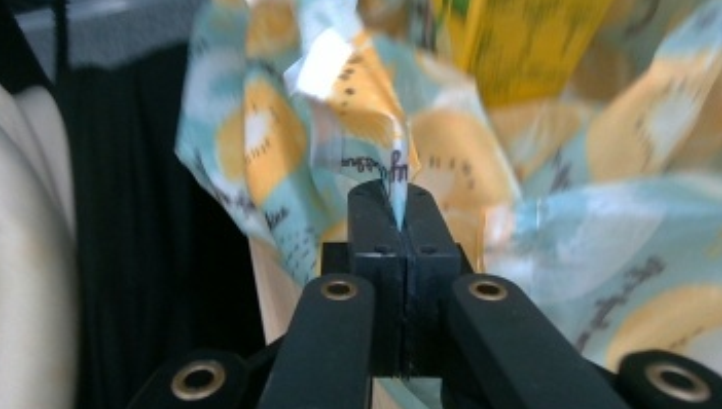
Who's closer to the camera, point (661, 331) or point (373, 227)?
point (373, 227)

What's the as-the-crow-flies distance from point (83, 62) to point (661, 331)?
123.3 cm

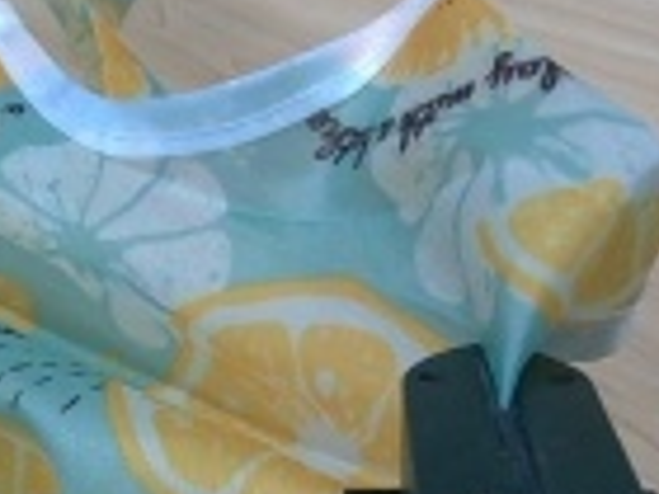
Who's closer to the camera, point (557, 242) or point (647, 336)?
point (557, 242)

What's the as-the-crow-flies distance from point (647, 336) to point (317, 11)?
18.6 cm

